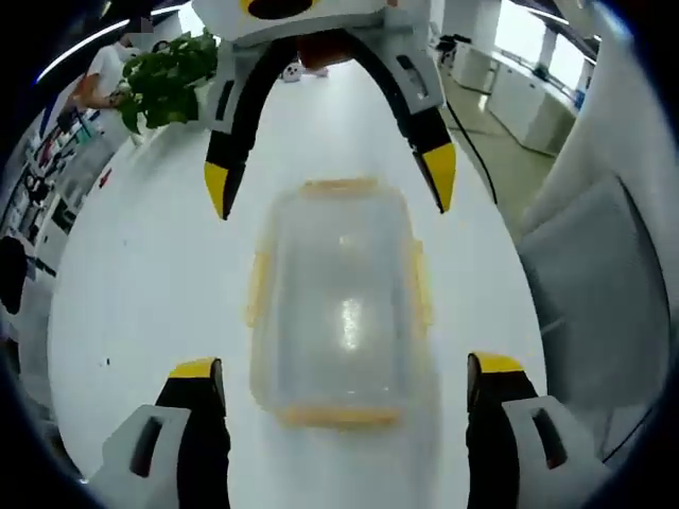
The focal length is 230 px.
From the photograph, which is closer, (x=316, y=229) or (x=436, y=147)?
(x=436, y=147)

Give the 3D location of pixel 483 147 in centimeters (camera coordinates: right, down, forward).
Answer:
(126.2, -98.1, 160.4)

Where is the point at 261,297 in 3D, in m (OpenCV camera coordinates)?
(-0.083, 0.042, 0.212)

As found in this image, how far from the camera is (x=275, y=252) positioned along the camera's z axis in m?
0.234

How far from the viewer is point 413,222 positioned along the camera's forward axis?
9.76 inches

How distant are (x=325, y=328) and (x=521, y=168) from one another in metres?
2.297

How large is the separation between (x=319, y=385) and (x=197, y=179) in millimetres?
355

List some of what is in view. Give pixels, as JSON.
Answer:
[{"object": "clear container", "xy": [337, 302]}, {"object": "plant", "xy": [166, 85]}]

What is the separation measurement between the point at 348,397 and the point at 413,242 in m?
0.168

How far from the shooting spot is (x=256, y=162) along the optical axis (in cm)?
31.0

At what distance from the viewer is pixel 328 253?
23.2 centimetres

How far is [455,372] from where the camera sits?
17.0 cm

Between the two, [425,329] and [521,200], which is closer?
[425,329]

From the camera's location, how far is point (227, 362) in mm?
180

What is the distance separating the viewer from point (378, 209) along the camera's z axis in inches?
10.14

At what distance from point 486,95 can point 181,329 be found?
13.399 ft

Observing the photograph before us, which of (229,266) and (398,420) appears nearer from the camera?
(398,420)

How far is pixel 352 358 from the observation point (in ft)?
0.600
